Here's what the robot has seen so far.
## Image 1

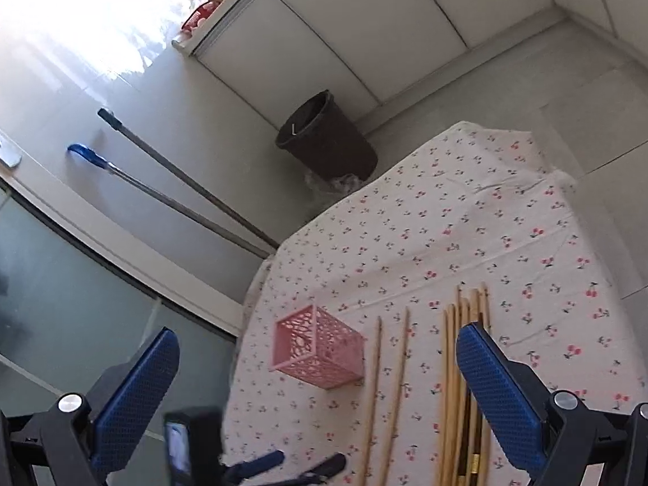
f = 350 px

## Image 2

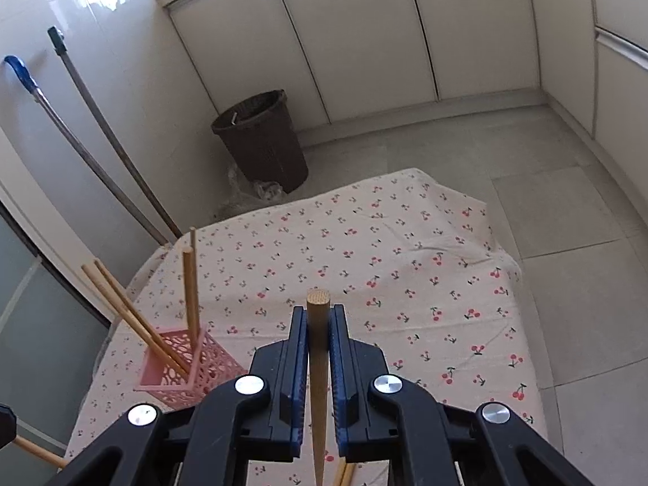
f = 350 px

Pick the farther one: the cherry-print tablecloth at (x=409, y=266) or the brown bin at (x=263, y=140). Probably the brown bin.
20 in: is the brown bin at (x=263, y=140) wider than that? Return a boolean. false
